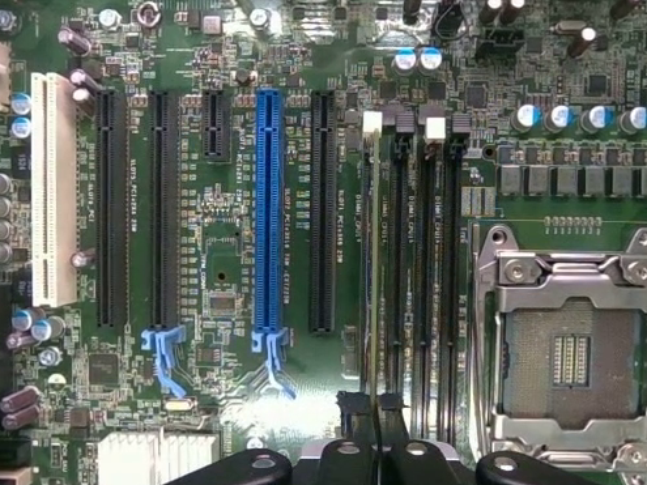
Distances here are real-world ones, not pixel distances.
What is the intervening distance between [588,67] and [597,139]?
0.028 meters

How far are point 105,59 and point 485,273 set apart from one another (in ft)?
0.556

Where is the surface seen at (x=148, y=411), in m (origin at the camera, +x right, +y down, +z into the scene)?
(-0.070, 0.067, 0.207)

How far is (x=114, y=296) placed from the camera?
7.98 inches

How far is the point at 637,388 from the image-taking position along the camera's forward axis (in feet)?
0.621

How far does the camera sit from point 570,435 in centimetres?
18.9

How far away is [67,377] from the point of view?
0.209m

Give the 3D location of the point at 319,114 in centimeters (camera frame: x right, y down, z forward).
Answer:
(-0.1, -4.8, 19.5)

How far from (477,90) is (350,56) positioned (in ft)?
0.165

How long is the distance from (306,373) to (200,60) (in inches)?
5.05

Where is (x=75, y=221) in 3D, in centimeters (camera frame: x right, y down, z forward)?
(-9.7, -0.8, 20.5)

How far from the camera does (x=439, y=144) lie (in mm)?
181

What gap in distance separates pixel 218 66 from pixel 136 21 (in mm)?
37

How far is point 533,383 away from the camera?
0.192 m

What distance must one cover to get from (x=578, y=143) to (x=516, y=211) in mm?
35

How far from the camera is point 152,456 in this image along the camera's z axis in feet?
0.648

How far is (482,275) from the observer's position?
0.193 m

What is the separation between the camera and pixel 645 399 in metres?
0.189
